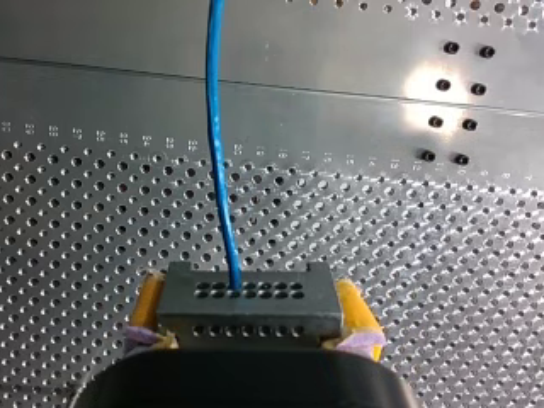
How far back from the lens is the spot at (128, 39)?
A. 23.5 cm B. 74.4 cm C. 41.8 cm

C

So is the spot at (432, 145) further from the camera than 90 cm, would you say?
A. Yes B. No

B

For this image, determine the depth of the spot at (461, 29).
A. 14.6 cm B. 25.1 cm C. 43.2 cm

C

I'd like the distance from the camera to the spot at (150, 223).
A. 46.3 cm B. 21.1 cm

A

